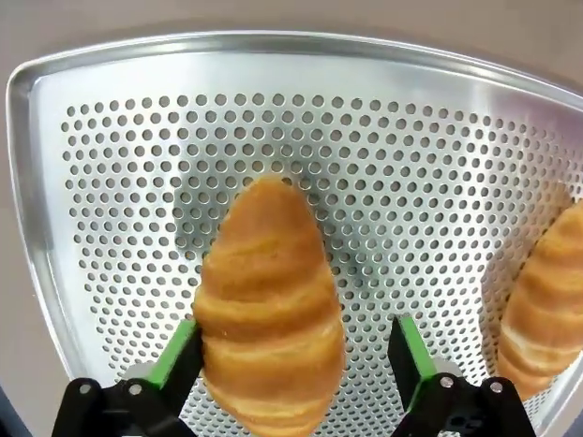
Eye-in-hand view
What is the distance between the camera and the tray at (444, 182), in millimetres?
about 147 mm
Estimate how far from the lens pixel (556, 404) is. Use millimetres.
about 215 mm
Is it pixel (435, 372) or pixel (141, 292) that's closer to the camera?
pixel (435, 372)
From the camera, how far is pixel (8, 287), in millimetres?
about 156 mm
